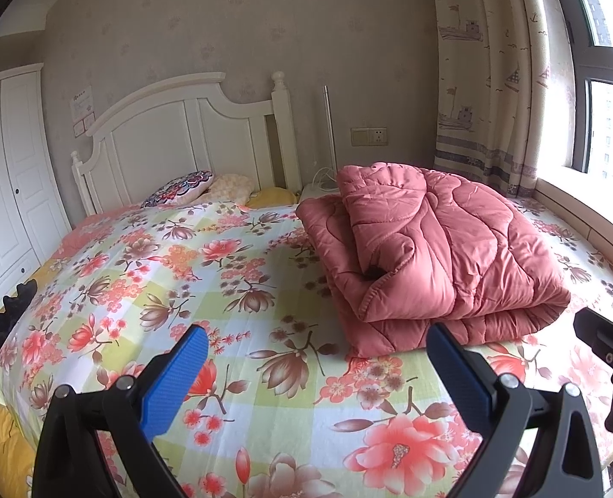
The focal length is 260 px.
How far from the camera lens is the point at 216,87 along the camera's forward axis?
104.1 cm

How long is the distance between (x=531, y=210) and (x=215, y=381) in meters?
0.721

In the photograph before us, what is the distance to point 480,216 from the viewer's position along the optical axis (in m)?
0.234

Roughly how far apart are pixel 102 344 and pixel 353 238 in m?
0.358

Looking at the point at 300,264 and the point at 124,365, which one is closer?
the point at 124,365

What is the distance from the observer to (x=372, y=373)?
22.8 cm

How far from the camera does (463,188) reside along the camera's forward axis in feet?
0.945

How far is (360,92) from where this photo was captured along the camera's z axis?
104.6 cm

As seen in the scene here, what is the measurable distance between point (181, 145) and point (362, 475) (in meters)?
1.439

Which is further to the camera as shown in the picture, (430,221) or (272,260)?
(272,260)

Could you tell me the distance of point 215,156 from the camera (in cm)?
121.4

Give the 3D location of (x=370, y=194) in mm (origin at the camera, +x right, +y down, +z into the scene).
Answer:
(71, -61, 284)

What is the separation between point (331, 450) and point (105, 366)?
292 millimetres

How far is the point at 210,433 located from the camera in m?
0.188

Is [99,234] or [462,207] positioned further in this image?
[99,234]

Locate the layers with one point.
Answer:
(373, 272)

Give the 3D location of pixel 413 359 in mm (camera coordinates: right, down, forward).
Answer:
(106, 110, 232)

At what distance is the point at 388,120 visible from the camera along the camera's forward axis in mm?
1102
